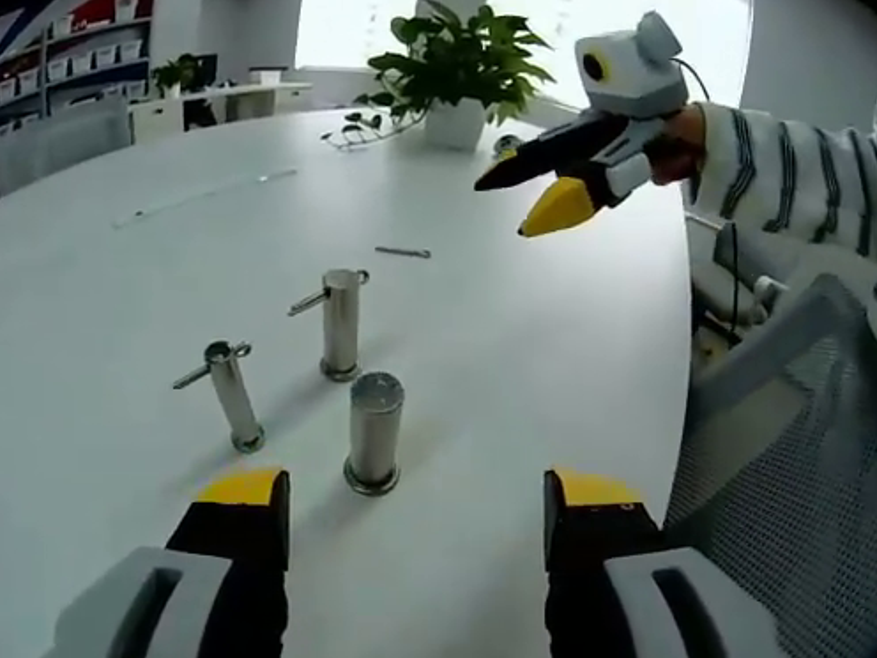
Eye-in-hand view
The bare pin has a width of 1.9 cm.
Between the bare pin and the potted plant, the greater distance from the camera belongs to the potted plant.
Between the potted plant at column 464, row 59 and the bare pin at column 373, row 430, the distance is 76.5 cm.
